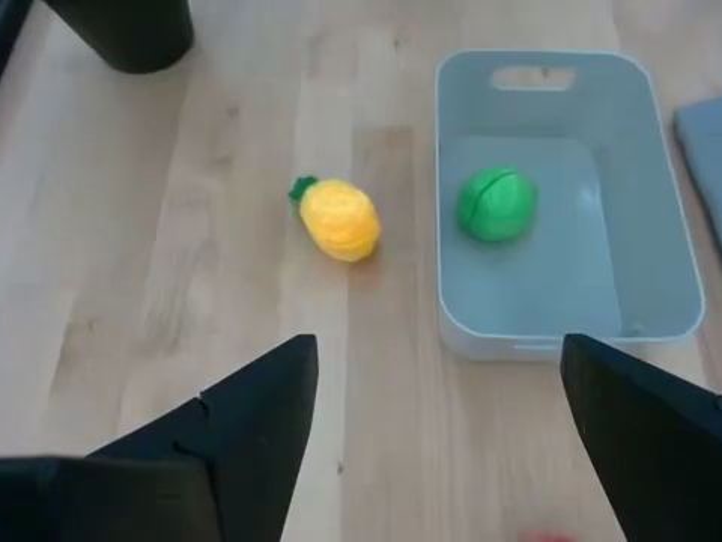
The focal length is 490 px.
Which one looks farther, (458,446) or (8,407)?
(8,407)

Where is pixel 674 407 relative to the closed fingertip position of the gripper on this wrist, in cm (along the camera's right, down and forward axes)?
(2.7, 0.0, -4.1)

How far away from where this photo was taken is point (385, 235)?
35.3cm

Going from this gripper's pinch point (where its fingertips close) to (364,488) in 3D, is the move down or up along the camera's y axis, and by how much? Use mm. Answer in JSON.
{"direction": "down", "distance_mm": 107}

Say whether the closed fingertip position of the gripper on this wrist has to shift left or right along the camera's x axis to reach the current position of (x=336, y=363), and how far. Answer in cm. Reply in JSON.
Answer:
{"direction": "left", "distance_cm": 3.5}

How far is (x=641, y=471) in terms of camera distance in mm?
75

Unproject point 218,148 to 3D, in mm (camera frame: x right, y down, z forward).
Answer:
(-111, -96, 394)

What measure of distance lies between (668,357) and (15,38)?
0.587 meters

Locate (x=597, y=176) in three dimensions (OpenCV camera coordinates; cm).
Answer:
(18.2, -7.2, 36.0)

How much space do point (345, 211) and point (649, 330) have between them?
0.199 meters

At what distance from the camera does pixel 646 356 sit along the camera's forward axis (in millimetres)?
304

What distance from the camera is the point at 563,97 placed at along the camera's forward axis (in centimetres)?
34.1

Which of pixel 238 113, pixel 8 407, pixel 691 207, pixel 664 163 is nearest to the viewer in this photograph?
pixel 664 163

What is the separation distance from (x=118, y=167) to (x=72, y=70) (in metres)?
0.117

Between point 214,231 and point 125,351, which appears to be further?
point 214,231

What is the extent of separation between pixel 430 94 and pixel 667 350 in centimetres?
26.6

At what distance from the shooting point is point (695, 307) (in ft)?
0.786

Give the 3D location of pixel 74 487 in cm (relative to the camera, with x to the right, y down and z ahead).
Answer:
(-2.2, 1.7, 3.9)

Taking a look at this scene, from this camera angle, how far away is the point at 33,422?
0.314m

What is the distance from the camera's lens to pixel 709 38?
0.416m

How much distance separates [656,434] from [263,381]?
0.063 metres

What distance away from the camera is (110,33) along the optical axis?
0.380 m

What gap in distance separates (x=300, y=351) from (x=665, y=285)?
0.257 meters

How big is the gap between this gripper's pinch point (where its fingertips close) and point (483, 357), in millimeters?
195

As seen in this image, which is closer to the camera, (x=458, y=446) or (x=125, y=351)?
(x=458, y=446)

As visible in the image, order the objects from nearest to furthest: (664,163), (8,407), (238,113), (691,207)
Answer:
(664,163), (8,407), (691,207), (238,113)

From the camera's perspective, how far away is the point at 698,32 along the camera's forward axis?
0.419 m
